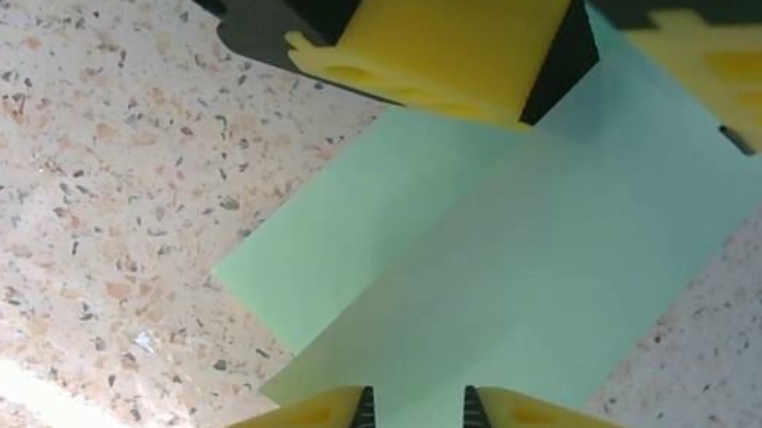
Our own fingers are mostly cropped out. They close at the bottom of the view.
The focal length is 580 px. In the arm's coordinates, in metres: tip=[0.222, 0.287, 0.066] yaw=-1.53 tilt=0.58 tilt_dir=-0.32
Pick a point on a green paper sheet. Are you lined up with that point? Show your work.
Green paper sheet: at (542, 277)
Spot straight below the gripper: (369, 355)
Gap right in the image ≈ 0.049 m
Gap up in the image ≈ 0.018 m
Image right, in the arm's axes = (cos(yaw), sin(yaw)) = (cos(-1.53), sin(-1.53)) = (0.041, -0.999)
Image up, in the arm's axes = (-sin(yaw), cos(yaw)) = (0.999, 0.041)
Move = gap right × image right + gap up × image up = 0.049 × (0.041, -0.999) + 0.018 × (0.999, 0.041) = (0.020, -0.048) m
Target = tip + move = (0.222, 0.287) + (0.020, -0.048) = (0.242, 0.239) m
Length of the move = √(0.020² + (-0.048)²) = 0.052 m
Lined up (within 0.02 m)? 0.052 ≥ 0.02, so no
